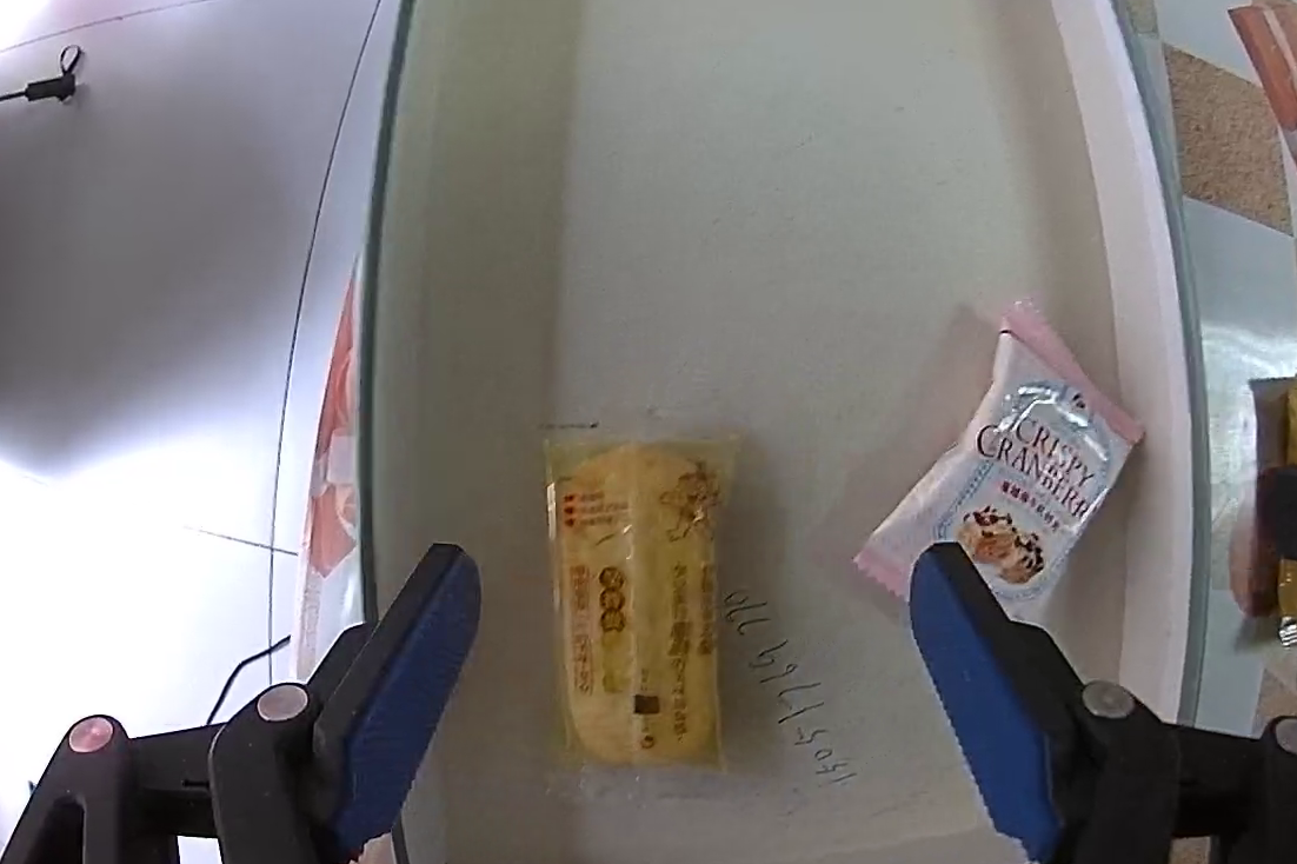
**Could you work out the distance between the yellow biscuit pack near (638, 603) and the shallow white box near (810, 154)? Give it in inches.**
4.8in.

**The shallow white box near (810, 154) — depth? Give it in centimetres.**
18.8cm.

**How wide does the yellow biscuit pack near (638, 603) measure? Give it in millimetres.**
36mm.

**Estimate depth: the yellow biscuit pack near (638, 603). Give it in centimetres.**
15.5cm.

